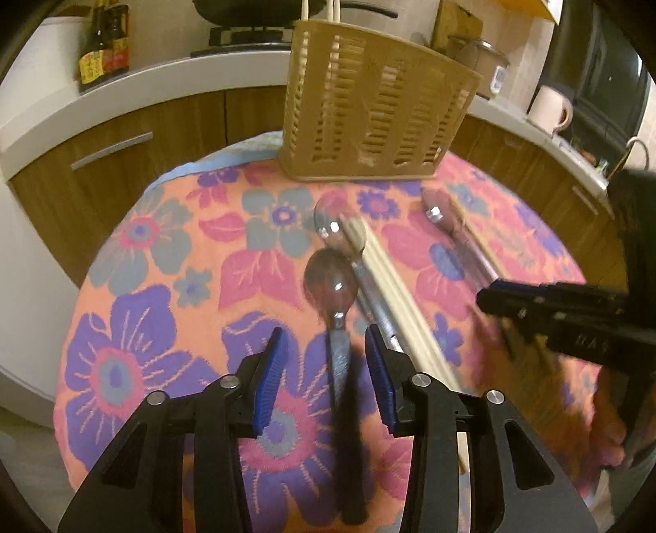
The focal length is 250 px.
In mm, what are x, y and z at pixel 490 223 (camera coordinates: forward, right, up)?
(243, 187, 56)

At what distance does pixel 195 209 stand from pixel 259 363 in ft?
0.474

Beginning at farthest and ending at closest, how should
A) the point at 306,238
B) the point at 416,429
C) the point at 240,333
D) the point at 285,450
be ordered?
1. the point at 306,238
2. the point at 240,333
3. the point at 285,450
4. the point at 416,429

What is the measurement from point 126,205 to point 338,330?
1.291 feet

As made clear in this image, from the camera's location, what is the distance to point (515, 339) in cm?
15.3

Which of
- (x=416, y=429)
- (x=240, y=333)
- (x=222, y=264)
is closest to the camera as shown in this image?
(x=416, y=429)

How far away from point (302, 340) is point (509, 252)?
232 mm

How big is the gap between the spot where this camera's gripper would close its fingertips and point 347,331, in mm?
14

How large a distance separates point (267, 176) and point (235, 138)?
0.560 ft

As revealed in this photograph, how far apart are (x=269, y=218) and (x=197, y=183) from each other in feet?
0.279

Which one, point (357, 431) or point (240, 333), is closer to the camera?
point (357, 431)

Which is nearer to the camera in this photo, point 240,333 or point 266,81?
point 240,333

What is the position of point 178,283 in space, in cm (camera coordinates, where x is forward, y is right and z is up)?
(13.7, -9.2, -0.7)

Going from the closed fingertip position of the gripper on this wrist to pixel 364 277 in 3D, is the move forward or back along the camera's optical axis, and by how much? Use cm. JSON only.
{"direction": "forward", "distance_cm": 3.2}

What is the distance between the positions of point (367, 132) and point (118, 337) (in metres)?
0.242

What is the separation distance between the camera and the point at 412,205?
22.8cm

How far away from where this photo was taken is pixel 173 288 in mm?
134

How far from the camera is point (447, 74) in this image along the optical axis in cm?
15.4

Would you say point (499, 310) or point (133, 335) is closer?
point (133, 335)

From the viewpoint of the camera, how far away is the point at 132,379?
0.316ft

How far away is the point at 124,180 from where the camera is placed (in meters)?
0.268

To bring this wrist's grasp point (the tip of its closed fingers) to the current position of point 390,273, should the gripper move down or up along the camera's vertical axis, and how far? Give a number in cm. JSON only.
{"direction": "up", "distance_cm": 3.4}

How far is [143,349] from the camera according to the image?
108 mm

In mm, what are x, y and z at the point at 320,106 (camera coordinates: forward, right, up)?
(165, -6, 129)

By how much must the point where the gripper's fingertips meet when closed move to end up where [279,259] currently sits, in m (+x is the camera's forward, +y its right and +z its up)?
(0.031, -0.031, 0.043)

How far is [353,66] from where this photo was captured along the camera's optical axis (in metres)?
0.139

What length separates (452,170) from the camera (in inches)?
12.08
